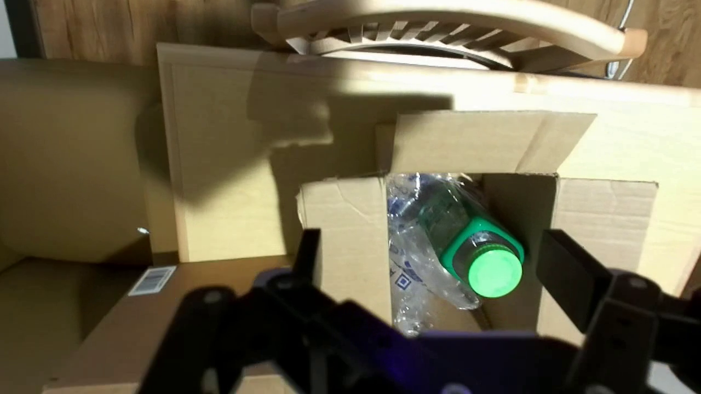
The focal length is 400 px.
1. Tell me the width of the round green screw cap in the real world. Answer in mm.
58
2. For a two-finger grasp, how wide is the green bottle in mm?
81
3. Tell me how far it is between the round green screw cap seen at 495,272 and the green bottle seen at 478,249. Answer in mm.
30
